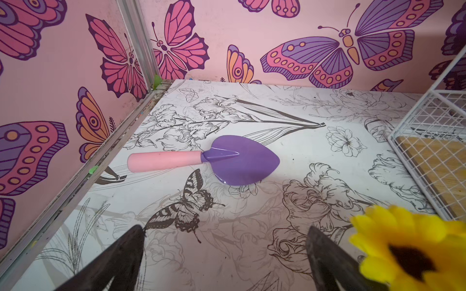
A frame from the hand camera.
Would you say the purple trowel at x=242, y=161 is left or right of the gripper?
right
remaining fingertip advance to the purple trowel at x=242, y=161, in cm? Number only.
12.2
